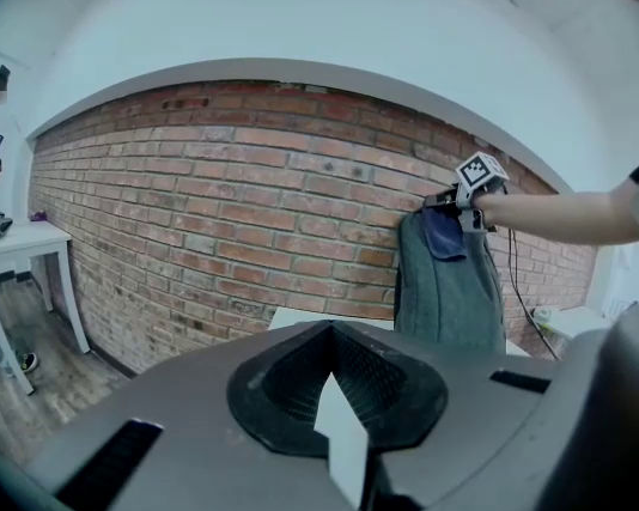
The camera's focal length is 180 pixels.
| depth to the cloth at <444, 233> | 362 mm |
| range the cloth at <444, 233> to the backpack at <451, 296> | 149 mm |
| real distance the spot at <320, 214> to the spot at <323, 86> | 404 mm |
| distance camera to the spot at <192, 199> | 480 mm |
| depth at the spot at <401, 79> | 285 mm |
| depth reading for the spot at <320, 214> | 494 mm |
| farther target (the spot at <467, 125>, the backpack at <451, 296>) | The spot at <467, 125> |
